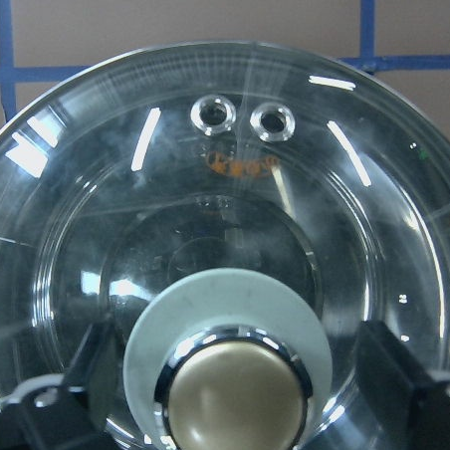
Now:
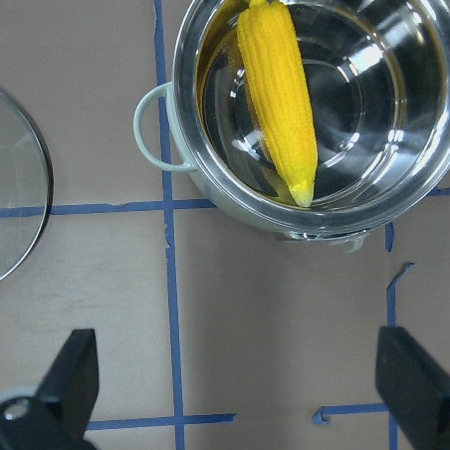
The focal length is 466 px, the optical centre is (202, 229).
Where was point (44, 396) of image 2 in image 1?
on the gripper
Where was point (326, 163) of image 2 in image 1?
hidden
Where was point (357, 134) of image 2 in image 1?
hidden
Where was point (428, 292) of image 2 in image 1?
out of view
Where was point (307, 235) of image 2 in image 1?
out of view
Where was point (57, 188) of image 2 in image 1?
out of view
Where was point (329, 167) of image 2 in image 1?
hidden
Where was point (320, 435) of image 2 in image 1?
out of view
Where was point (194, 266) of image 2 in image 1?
out of view
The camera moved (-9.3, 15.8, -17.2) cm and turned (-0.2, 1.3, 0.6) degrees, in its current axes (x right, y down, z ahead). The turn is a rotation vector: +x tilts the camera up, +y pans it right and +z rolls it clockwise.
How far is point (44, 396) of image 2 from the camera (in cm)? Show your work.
In image 1: it moves with the camera, so can't triangulate
Depth ≈ 10.8 cm
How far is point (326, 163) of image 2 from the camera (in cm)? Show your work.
In image 1: hidden, so can't triangulate
Depth ≈ 45.7 cm
